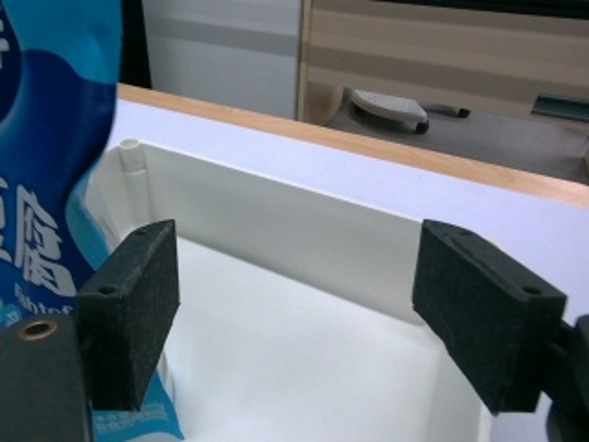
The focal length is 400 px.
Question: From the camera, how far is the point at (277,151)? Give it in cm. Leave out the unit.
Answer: 49.1

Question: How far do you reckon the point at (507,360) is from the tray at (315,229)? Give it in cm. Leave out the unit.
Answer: 22.3

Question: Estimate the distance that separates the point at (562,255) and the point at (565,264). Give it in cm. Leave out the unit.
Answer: 1.2

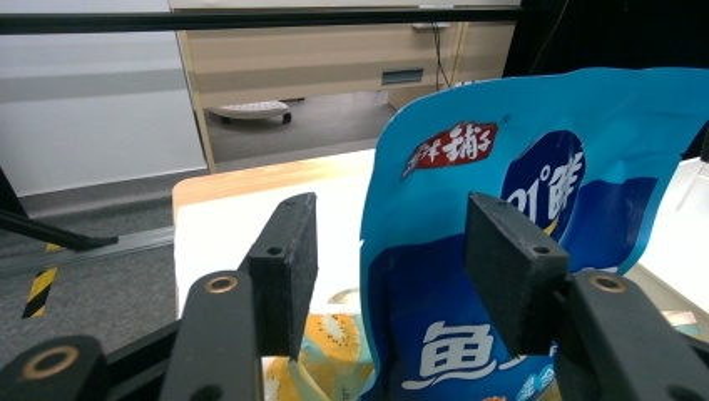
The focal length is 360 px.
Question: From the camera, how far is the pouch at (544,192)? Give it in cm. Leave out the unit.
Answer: 15.1

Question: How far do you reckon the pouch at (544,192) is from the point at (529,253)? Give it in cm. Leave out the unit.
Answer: 8.9

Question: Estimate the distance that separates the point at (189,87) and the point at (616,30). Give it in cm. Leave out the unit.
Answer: 158.7

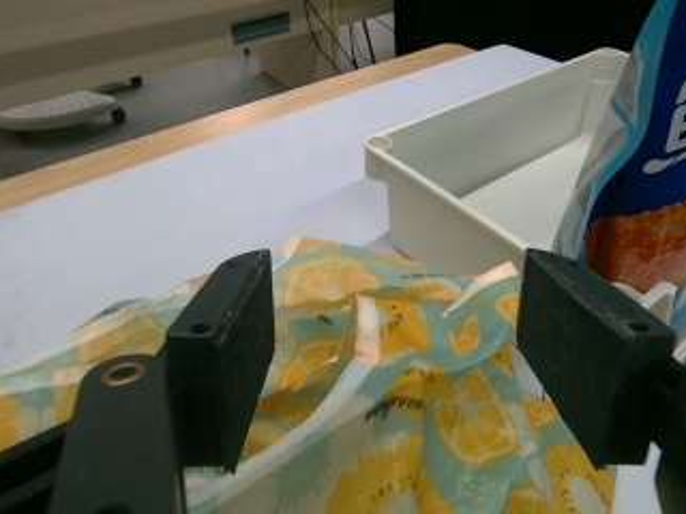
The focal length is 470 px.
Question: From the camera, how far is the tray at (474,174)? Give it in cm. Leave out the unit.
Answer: 39.0

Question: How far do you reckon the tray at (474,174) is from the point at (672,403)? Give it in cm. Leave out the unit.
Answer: 34.3

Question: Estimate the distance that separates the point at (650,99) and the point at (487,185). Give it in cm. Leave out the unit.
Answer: 23.0

